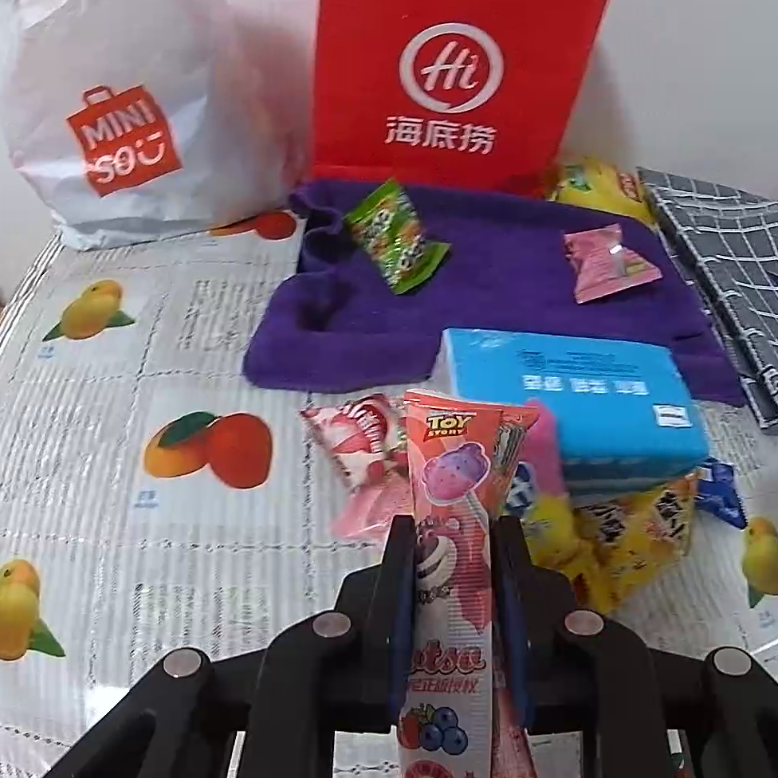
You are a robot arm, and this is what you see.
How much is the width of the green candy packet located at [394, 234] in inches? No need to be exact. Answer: Roughly 2in.
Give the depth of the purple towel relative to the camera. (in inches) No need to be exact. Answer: Roughly 17in.
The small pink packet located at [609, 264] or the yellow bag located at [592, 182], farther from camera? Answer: The yellow bag.
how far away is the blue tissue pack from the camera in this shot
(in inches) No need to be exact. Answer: Roughly 10in.
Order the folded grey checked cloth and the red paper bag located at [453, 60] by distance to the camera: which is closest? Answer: The red paper bag.
